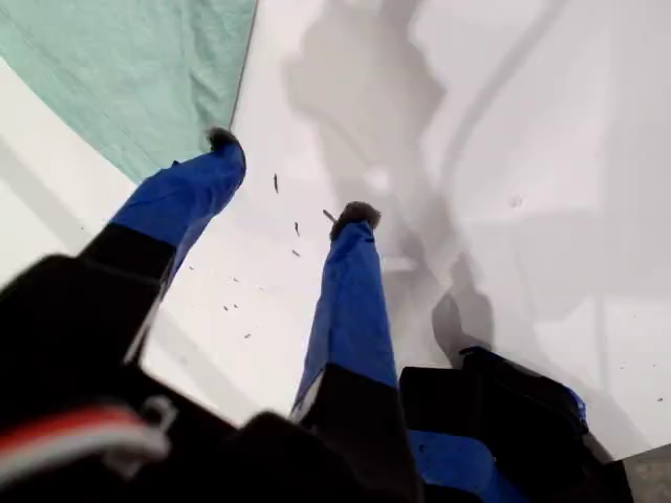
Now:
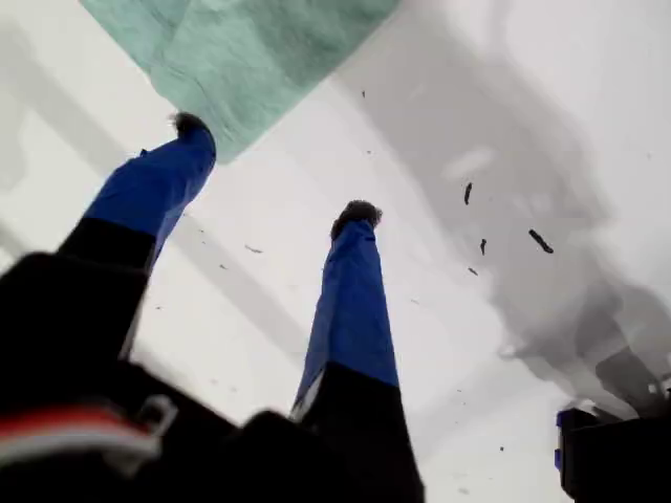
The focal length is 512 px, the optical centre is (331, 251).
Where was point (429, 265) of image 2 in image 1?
[264, 243]
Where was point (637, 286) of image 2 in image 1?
[407, 238]
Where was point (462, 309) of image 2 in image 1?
[296, 282]
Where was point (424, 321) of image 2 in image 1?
[270, 299]
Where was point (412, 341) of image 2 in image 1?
[265, 322]
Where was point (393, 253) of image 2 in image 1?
[236, 235]
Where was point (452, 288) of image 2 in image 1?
[284, 263]
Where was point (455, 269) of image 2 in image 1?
[283, 244]
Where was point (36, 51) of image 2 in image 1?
out of view
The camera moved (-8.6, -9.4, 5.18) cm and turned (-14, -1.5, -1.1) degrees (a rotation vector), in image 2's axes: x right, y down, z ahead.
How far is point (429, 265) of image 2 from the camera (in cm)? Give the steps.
In image 1: (264, 243)
Lens distortion: small
Corrected for the turn = (264, 243) rotated by (14, 1.5, 1.1) degrees = (277, 114)
Shift in x = 277 - 429 = -152 px
Pixels from centre = 277 - 331 = -54 px
Depth = (focal length * move right - pixels from centre * move ahead) / shift = (512 * (-8.6) - (-54) * 5.18) / (-152) = (-4403.2 - (-279.72)) / (-152) = -4123.48 / (-152) = 27.1 cm
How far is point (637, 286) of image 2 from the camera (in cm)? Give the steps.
In image 1: (407, 238)
Lens distortion: small
Corrected for the turn = (407, 238) rotated by (14, 1.5, 1.1) degrees = (425, 111)
Shift in x = 425 - 637 = -212 px
Pixels from centre = 425 - 331 = 94 px
Depth = (focal length * move right - pixels from centre * move ahead) / shift = (512 * (-8.6) - 94 * 5.18) / (-212) = (-4403.2 - 486.92) / (-212) = -4890.12 / (-212) = 23.1 cm
